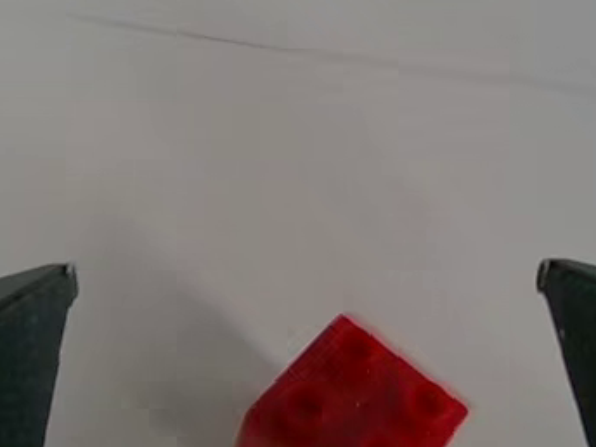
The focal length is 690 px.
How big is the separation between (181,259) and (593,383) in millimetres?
126

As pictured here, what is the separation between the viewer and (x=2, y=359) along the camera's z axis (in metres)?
0.07

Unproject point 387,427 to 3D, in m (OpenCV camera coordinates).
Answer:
(0.017, 0.038, 0.127)

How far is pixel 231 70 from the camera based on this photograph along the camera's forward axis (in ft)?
0.85

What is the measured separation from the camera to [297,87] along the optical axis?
25.9 centimetres

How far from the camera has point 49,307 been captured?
0.09m

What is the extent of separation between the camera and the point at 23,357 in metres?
0.08

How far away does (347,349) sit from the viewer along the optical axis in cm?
13.7

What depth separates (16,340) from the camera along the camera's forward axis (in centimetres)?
8.0

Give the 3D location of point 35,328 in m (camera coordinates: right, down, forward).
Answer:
(-0.033, 0.013, 0.086)

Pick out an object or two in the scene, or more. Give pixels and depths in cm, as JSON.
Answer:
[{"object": "red cube", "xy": [349, 442], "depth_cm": 12.4}]

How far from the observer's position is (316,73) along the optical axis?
0.876ft
